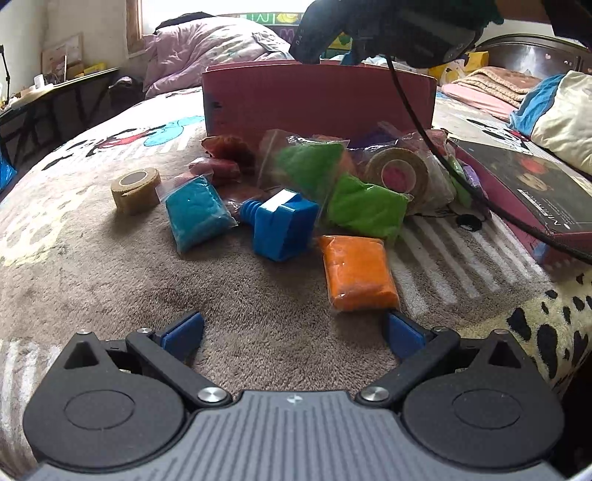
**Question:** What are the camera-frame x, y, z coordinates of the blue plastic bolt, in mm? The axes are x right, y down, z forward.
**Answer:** [-7, -13, 159]

